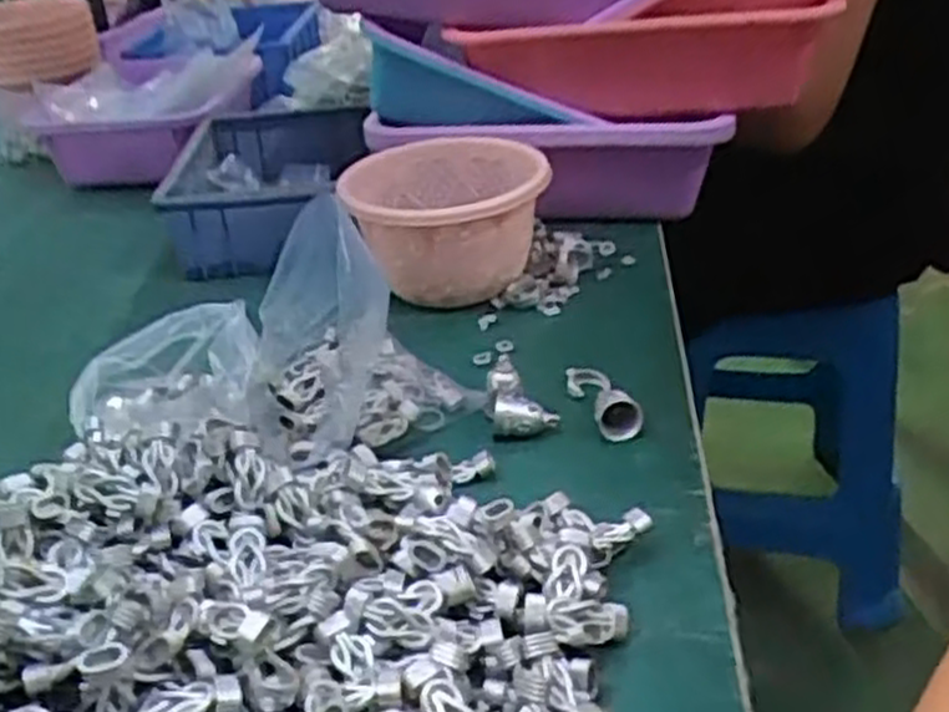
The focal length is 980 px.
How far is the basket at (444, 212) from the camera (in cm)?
68.1
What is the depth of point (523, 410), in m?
0.536
